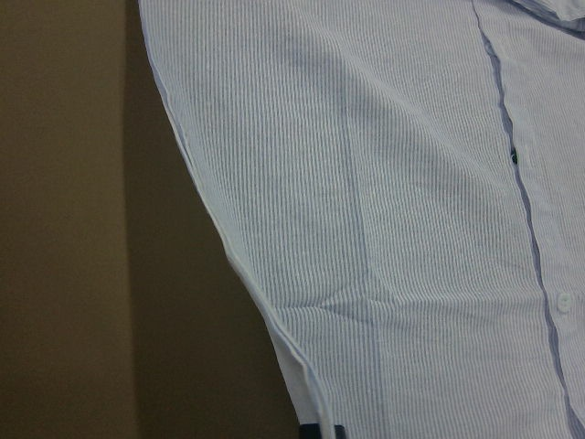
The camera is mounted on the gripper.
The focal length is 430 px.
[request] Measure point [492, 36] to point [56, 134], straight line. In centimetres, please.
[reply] That's roughly 32.9cm.
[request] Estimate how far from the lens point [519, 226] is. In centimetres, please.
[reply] Depth: 29.6cm.
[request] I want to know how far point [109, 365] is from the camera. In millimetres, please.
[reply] The camera is 199mm from point [109, 365].
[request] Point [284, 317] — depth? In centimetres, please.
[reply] About 22.9cm from the camera.
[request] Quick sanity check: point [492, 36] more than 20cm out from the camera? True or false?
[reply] true
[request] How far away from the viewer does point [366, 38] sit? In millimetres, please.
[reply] Roughly 300mm.
